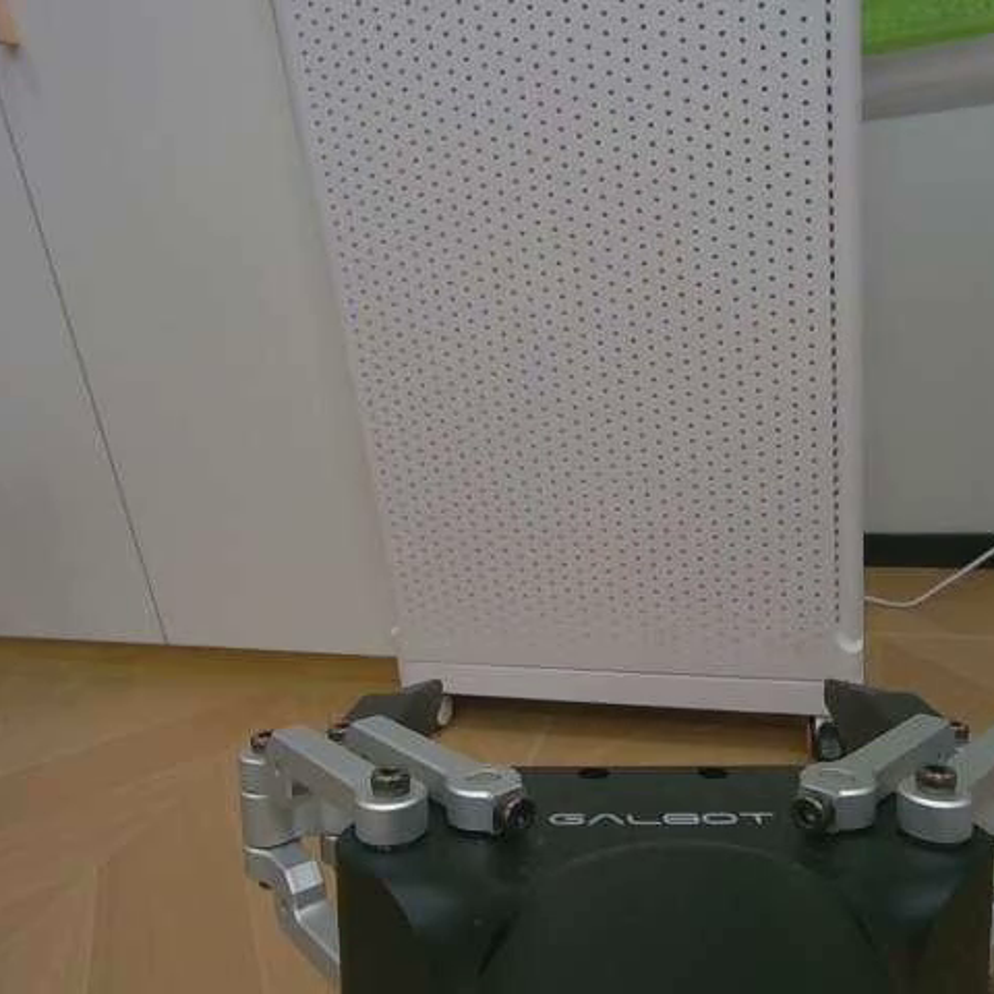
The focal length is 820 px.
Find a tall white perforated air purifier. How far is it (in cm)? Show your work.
Position in the image: (570, 330)
Edges: (351, 358), (856, 355)
Apparent span = √((856 - 351)² + (358 - 355)²) = 505 px
True span ≈ 53.8 cm
Distance from the camera = focal length · true span / apparent span = 820 · 53.8 / 505 = 87.4 cm
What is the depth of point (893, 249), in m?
1.214
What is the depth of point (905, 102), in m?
1.144
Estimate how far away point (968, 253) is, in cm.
118.8
